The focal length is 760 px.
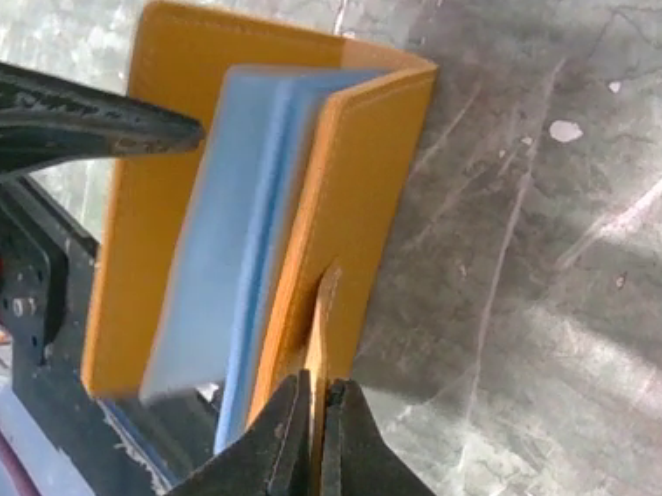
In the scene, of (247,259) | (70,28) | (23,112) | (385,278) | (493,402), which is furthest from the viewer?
(70,28)

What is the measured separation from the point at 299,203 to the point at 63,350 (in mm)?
285

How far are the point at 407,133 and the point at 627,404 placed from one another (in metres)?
0.09

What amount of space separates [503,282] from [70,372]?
27.0cm

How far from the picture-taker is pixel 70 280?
15.23 inches

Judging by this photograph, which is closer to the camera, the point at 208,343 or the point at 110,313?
the point at 208,343

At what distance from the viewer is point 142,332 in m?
0.21

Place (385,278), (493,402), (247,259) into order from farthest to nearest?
(385,278) → (493,402) → (247,259)

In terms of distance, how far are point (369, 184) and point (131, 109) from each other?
0.06 m

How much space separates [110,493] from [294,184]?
0.28 metres

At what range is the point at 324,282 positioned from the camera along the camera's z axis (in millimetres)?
165

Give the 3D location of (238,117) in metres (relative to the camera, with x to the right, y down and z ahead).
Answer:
(-0.020, -0.027, 0.164)

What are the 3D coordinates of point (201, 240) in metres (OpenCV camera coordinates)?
(-0.029, -0.002, 0.172)

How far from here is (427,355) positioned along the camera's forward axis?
219 mm

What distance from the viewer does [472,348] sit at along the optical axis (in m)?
0.21

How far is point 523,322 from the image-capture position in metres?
0.19

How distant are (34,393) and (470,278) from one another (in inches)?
12.48

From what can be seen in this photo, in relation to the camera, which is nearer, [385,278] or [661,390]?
[661,390]

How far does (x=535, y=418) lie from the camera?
0.19m

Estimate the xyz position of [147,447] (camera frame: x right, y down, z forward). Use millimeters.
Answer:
(-84, 92, 345)

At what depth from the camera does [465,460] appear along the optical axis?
0.21m

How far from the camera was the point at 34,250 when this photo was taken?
395 millimetres
